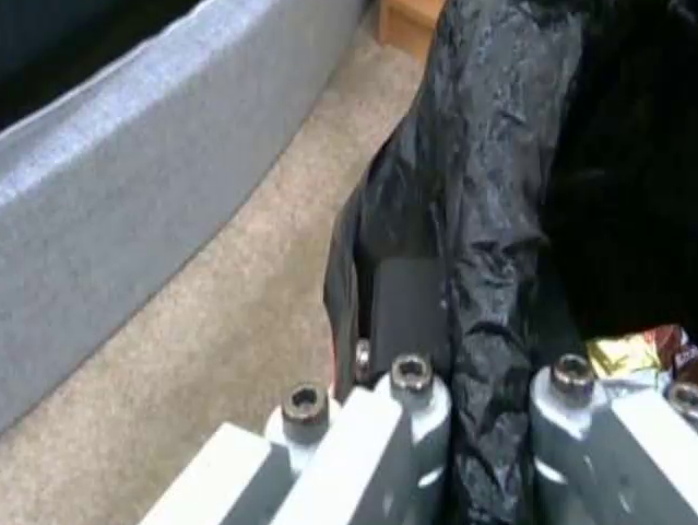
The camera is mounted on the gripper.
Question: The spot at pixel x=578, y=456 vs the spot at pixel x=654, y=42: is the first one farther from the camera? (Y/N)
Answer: N

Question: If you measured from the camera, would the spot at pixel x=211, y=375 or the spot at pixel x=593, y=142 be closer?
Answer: It's the spot at pixel x=593, y=142.

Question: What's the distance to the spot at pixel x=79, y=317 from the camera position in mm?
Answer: Looks like 511 mm.

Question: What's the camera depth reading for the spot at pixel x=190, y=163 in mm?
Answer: Approximately 541 mm.

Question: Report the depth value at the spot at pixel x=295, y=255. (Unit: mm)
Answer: Approximately 624 mm.

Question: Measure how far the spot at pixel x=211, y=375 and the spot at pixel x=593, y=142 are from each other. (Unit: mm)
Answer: Around 443 mm.

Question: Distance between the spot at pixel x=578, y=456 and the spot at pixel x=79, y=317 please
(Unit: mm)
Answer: Just about 510 mm.

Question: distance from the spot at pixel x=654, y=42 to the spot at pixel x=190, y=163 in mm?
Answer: Around 460 mm, point to point.

